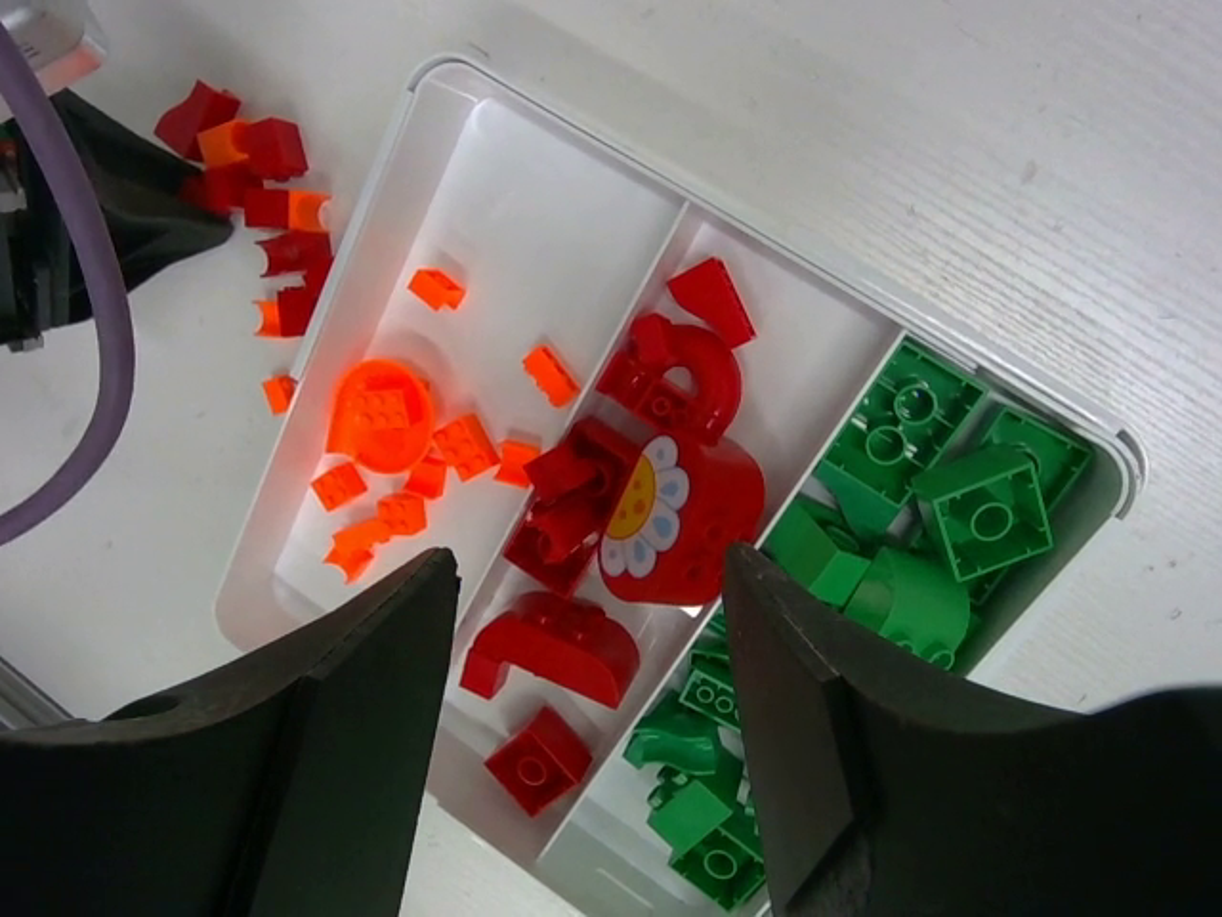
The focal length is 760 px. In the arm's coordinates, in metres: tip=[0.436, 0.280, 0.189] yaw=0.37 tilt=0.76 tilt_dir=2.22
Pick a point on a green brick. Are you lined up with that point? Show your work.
Green brick: at (982, 501)
Spot straight below the gripper: (681, 474)
Gap right in the image ≈ 0.093 m
Gap up in the image ≈ -0.006 m
Image right, in the arm's axes = (cos(yaw), sin(yaw)) = (cos(0.37), sin(0.37)) = (0.932, 0.362)
Image up, in the arm's axes = (-sin(yaw), cos(yaw)) = (-0.362, 0.932)
Move = gap right × image right + gap up × image up = 0.093 × (0.932, 0.362) + (-0.006) × (-0.362, 0.932) = (0.089, 0.028) m
Goal = tip + move = (0.436, 0.280) + (0.089, 0.028) = (0.525, 0.308) m
Length of the move = √(0.089² + 0.028²) = 0.093 m
Lined up (within 0.02 m)? 0.093 ≥ 0.02, so no
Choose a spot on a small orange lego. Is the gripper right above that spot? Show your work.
Small orange lego: at (464, 444)
Spot straight below the gripper: (681, 474)
Gap right in the image ≈ -0.093 m
Gap up in the image ≈ 0.005 m
Image right, in the arm's axes = (cos(yaw), sin(yaw)) = (cos(0.37), sin(0.37)) = (0.932, 0.362)
Image up, in the arm's axes = (-sin(yaw), cos(yaw)) = (-0.362, 0.932)
Move = gap right × image right + gap up × image up = -0.093 × (0.932, 0.362) + 0.005 × (-0.362, 0.932) = (-0.088, -0.029) m
Goal = tip + move = (0.436, 0.280) + (-0.088, -0.029) = (0.348, 0.251) m
Length of the move = √((-0.088)² + (-0.029)²) = 0.093 m
Lined up (within 0.02 m)? 0.093 ≥ 0.02, so no
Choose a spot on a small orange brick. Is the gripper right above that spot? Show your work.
Small orange brick: at (340, 486)
Spot straight below the gripper: (681, 474)
Gap right in the image ≈ -0.156 m
Gap up in the image ≈ -0.016 m
Image right, in the arm's axes = (cos(yaw), sin(yaw)) = (cos(0.37), sin(0.37)) = (0.932, 0.362)
Image up, in the arm's axes = (-sin(yaw), cos(yaw)) = (-0.362, 0.932)
Move = gap right × image right + gap up × image up = -0.156 × (0.932, 0.362) + (-0.016) × (-0.362, 0.932) = (-0.140, -0.071) m
Goal = tip + move = (0.436, 0.280) + (-0.140, -0.071) = (0.296, 0.209) m
Length of the move = √((-0.140)² + (-0.071)²) = 0.157 m
Lined up (within 0.02 m)? 0.157 ≥ 0.02, so no
